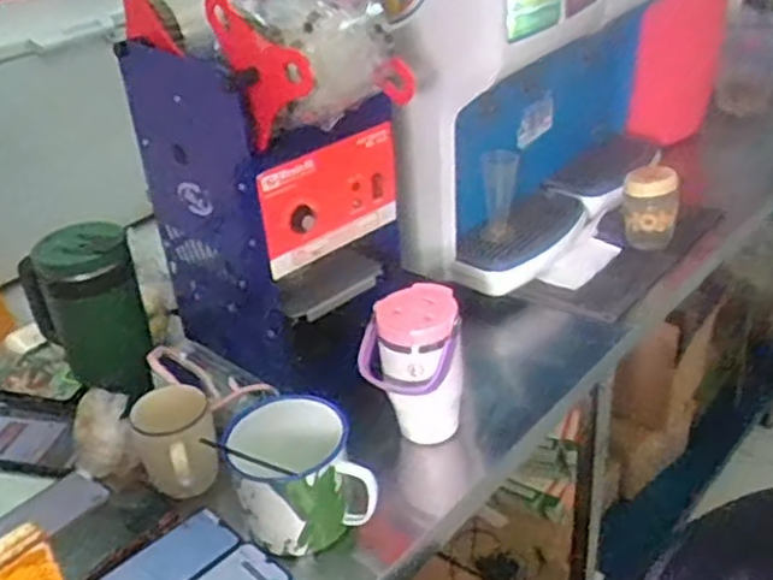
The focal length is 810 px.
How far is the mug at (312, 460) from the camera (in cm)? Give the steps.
Edges: (261, 402), (331, 545)
Real span ≈ 16.6 cm
Span in the image = √((331 - 261)² + (545 - 402)²) = 159 px
Distance from the camera = focal length × real span / span in the image = 810 × 16.6 / 159 = 84.6 cm
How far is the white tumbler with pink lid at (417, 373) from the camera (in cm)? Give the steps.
Edges: (418, 283), (418, 445)
Real span ≈ 18.6 cm
Span in the image = 445 - 283 = 162 px
Distance from the camera = focal length × real span / span in the image = 810 × 18.6 / 162 = 93.0 cm
